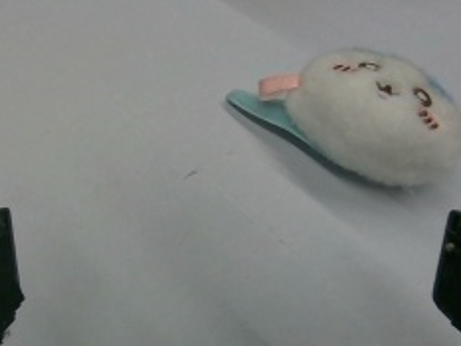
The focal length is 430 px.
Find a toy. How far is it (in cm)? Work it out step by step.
Position in the image: (374, 113)
Endpoints: (315, 60), (440, 175)
Apparent span = √((440 - 315)² + (175 - 60)²) = 170 px
Actual span ≈ 6.0 cm
Depth = focal length · actual span / apparent span = 430 · 6.0 / 170 = 15.2 cm
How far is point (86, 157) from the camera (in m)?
0.165
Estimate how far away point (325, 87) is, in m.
0.152
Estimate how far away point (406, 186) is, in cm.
16.7
